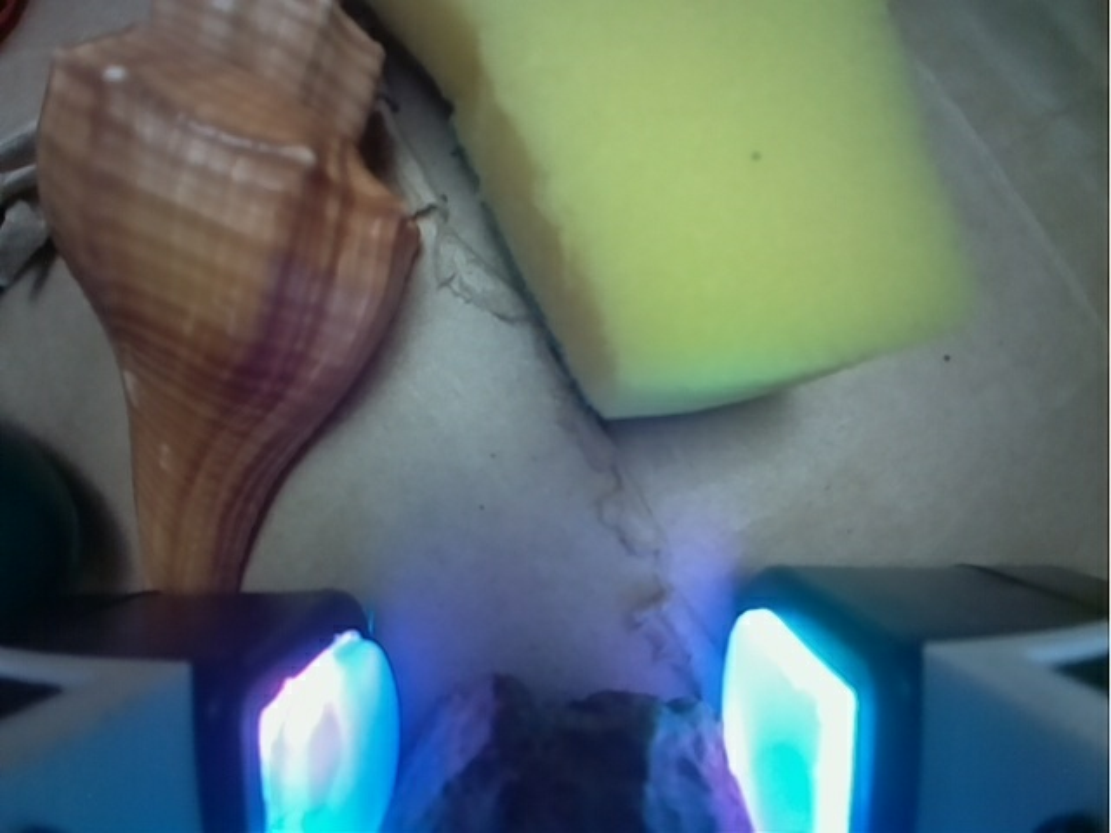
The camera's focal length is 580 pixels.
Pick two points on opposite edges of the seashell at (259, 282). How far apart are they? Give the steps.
True span: about 2.8 cm
Endpoints: (95, 315), (417, 251)
Span in the image = sqrt((417 - 95)^2 + (315 - 251)^2) = 328 px
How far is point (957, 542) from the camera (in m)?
0.063
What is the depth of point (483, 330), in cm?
6.6
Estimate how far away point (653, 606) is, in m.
0.064
